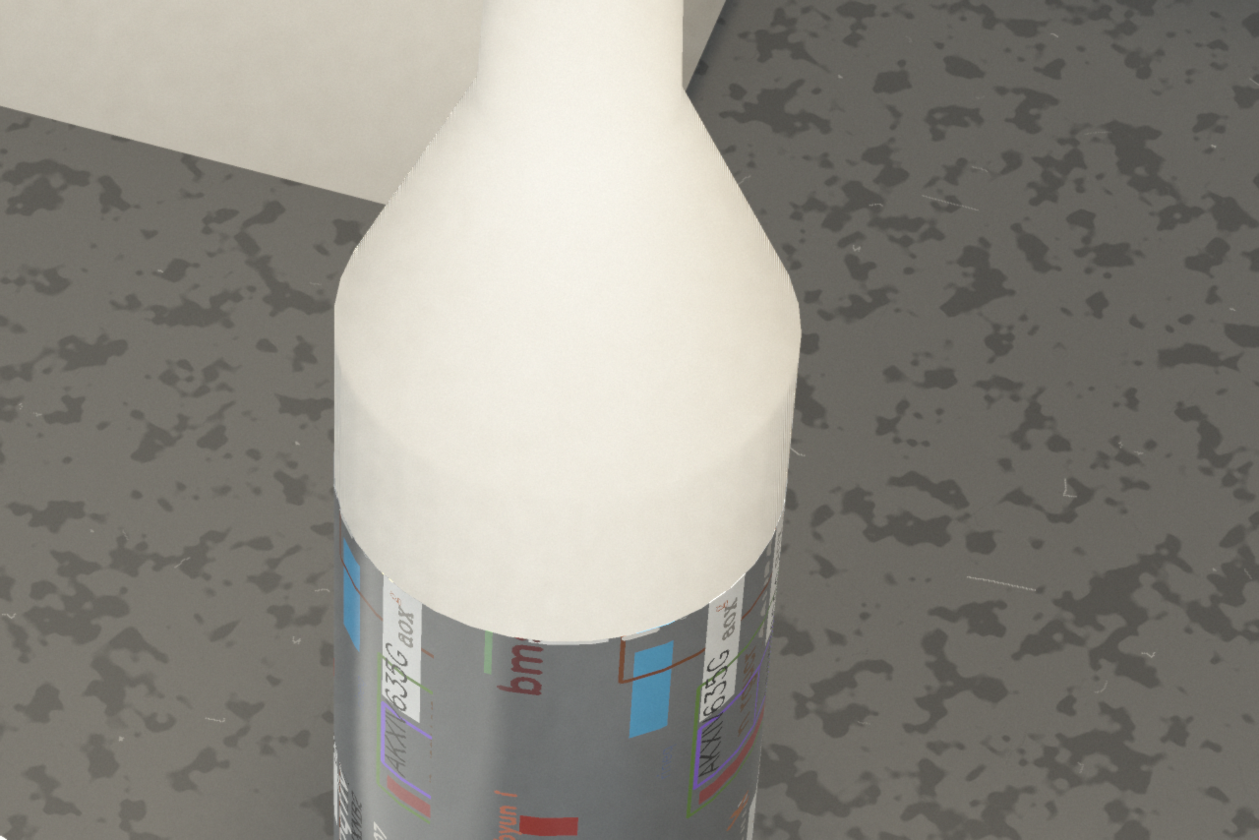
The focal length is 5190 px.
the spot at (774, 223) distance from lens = 44.1 in
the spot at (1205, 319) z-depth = 43.6 in
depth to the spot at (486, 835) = 34.9 in
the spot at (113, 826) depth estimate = 39.5 in
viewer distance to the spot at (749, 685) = 34.9 in
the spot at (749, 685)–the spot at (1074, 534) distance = 7.6 in
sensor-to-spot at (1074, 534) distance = 41.9 in
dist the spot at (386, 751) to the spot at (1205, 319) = 11.2 in
